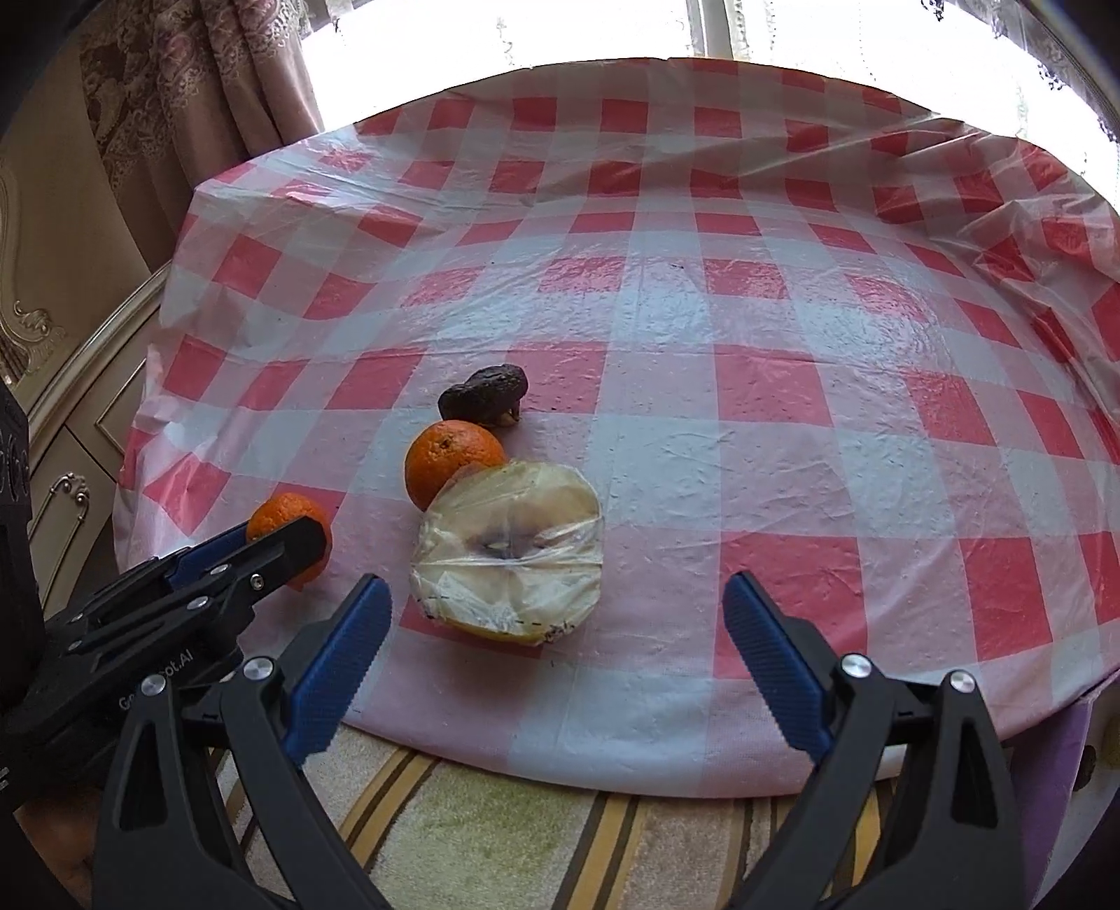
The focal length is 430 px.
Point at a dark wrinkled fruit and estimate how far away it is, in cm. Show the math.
Location: (484, 394)
Endpoints: (438, 408), (527, 390)
Size in pixels = √((527 - 438)² + (408 - 390)²) = 91 px
Real size ≈ 4.1 cm
Depth = focal length · real size / size in pixels = 430 · 4.1 / 91 = 19.4 cm
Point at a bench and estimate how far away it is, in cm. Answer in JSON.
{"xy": [803, 434], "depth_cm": 17.0}
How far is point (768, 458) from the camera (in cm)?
16.7
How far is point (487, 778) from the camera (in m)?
0.109
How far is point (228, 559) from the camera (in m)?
0.109
